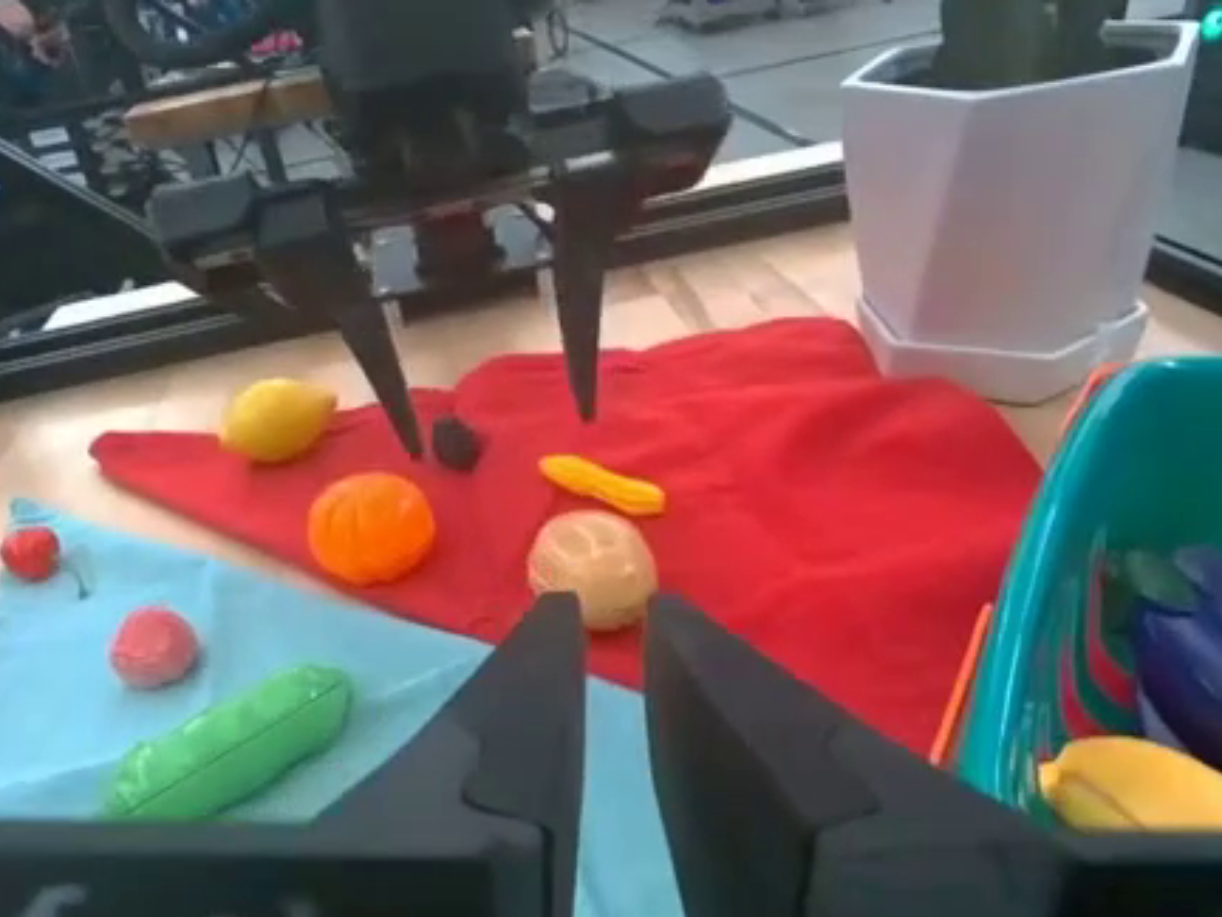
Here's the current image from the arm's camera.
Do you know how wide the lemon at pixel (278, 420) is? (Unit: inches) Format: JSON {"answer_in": 2.2}
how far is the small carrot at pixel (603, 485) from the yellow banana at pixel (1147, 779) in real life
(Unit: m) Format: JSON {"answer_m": 0.230}
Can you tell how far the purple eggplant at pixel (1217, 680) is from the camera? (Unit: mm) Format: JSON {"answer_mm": 236}
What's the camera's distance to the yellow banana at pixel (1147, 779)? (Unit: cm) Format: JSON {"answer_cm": 22.1}
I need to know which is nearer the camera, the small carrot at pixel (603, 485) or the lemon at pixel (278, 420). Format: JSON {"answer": "small carrot"}
